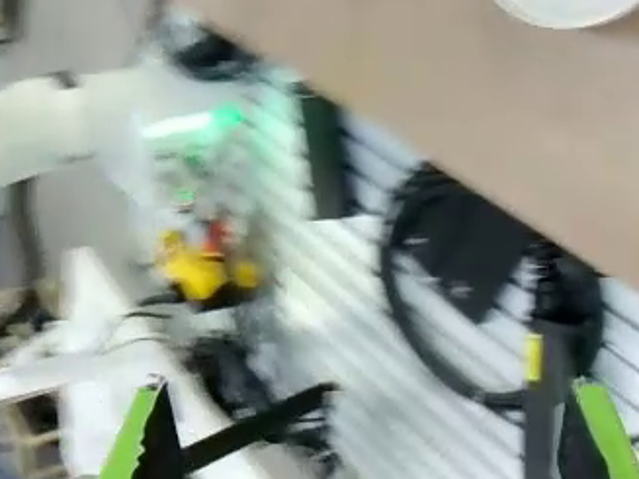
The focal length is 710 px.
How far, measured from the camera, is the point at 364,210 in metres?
0.707

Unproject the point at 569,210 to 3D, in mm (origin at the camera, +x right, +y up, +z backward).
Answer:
(136, 15, -370)

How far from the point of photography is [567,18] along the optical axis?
30.4cm

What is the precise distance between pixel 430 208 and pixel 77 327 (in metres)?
0.742

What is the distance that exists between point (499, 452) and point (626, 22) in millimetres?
433

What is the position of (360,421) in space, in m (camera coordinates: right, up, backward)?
(0.044, -0.203, -0.771)

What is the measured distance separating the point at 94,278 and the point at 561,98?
2.928ft

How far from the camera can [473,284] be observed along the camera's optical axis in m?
0.597

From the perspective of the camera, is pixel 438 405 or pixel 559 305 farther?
pixel 438 405

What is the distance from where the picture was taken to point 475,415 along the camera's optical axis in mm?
640

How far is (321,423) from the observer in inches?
28.29

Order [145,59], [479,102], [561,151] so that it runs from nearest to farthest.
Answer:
[561,151] < [479,102] < [145,59]

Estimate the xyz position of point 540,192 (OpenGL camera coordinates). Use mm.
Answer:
(123, 26, -382)

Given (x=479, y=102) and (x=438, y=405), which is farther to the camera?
(x=438, y=405)

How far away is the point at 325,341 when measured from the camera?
0.788 meters

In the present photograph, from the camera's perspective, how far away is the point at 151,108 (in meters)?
0.806

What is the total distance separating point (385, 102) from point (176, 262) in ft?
1.507

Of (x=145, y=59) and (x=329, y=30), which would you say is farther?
(x=145, y=59)

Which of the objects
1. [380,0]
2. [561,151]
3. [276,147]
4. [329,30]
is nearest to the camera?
[561,151]

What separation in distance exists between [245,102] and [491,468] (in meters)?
0.486

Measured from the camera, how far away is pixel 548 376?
523mm

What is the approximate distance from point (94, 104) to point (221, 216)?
207mm

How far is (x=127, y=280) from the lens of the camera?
3.603 ft
